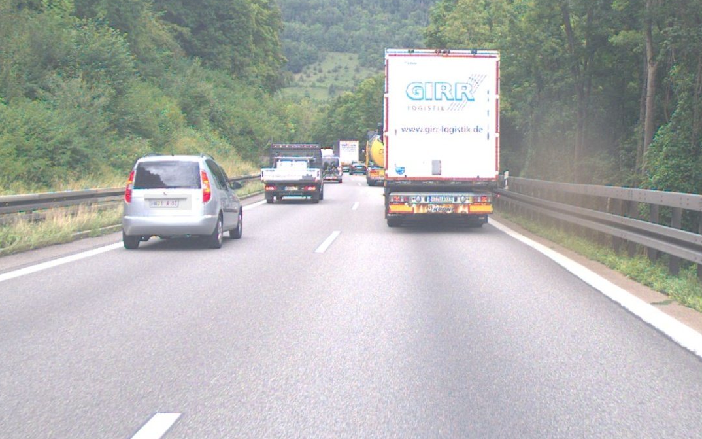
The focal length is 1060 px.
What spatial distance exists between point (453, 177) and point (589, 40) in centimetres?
2426

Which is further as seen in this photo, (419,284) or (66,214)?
(66,214)

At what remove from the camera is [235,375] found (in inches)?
298

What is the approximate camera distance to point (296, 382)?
23.9 ft

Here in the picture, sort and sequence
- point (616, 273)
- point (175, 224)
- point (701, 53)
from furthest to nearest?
point (701, 53)
point (175, 224)
point (616, 273)

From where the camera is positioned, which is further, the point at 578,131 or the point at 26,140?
the point at 578,131

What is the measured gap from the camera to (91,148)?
35079mm

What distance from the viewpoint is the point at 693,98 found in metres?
27.8

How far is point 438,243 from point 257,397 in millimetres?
12938

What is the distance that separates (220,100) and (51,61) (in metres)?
28.8

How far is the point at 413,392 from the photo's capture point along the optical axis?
7012mm

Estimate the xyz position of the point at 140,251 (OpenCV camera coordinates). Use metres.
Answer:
(-3.58, 0.51, 18.53)

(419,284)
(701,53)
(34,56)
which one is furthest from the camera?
(34,56)

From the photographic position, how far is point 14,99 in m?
37.4

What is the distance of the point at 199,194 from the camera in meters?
17.7

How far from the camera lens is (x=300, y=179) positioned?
39.1 m

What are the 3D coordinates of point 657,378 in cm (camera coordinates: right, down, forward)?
(217, 108, 739)

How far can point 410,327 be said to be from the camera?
9.62 m

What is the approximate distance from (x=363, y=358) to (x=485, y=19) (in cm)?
7090

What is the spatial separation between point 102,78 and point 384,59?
2264cm

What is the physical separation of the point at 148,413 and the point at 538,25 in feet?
141

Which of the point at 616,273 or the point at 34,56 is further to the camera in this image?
the point at 34,56

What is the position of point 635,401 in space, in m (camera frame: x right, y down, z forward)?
(1.82, 1.11, 6.70)
